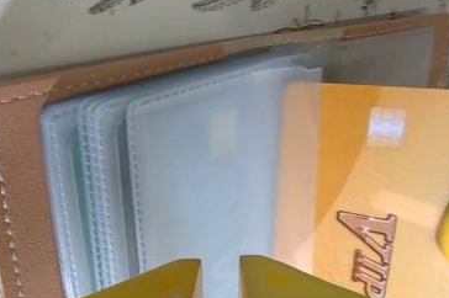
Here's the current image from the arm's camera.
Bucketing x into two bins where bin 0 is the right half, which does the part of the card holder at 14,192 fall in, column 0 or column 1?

Column 1

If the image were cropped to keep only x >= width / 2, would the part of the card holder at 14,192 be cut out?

Yes

